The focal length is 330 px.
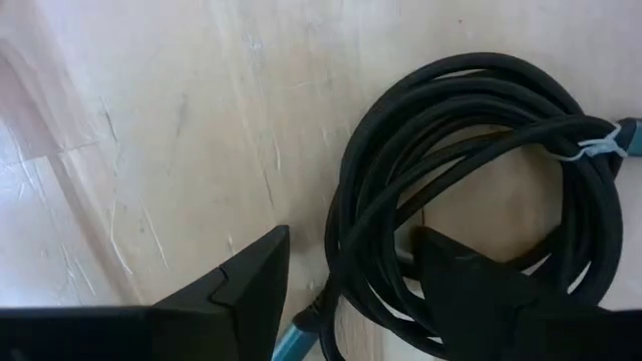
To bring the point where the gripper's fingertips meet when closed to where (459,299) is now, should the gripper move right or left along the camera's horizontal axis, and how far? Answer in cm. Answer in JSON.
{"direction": "right", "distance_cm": 2.2}

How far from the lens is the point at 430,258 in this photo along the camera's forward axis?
0.09 m

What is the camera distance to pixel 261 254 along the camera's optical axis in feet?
0.27

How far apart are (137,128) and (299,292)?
7.3 centimetres

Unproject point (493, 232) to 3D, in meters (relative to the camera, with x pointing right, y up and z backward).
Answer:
(0.057, -0.018, -0.108)

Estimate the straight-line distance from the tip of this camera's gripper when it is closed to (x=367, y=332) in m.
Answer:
0.04

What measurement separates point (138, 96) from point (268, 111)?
0.124 feet

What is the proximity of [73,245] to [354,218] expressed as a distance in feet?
0.30

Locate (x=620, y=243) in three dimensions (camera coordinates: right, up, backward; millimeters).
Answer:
(90, -20, -97)

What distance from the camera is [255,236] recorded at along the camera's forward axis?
0.10m

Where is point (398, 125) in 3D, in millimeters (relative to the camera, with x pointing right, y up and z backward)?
(22, 15, -95)

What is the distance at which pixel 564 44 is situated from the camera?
0.10 meters

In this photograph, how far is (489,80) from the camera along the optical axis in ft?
0.30

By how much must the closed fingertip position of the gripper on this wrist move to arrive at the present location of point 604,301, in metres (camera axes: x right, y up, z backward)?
(0.091, -0.025, -0.006)

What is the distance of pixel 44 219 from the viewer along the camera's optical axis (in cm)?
10.1

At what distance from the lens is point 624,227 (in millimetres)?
110

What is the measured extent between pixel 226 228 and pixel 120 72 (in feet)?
0.18

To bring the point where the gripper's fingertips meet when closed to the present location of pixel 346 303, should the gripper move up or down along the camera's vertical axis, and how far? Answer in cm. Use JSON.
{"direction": "down", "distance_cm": 2.4}

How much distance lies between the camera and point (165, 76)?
0.306ft

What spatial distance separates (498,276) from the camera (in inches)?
2.74

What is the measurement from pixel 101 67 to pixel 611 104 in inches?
6.05

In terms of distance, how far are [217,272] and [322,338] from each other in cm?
5.4
